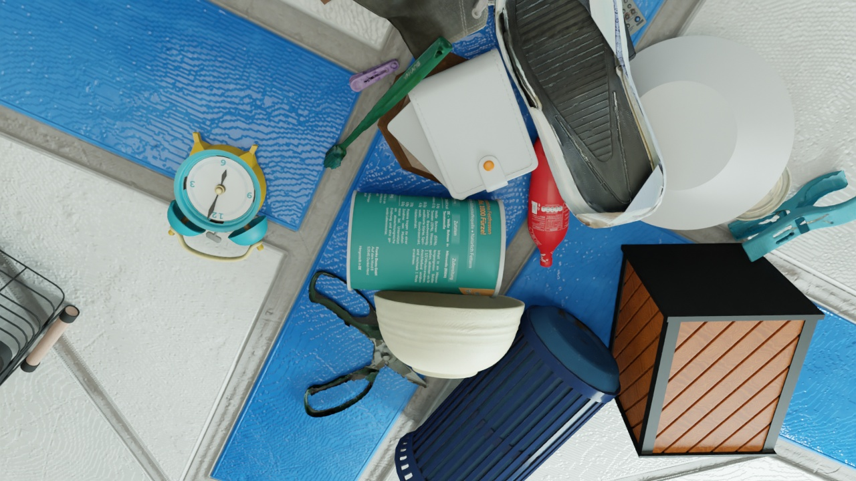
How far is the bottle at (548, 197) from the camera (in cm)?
62.0
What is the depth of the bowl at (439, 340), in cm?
61.7
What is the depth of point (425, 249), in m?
0.56
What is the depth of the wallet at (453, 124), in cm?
56.1
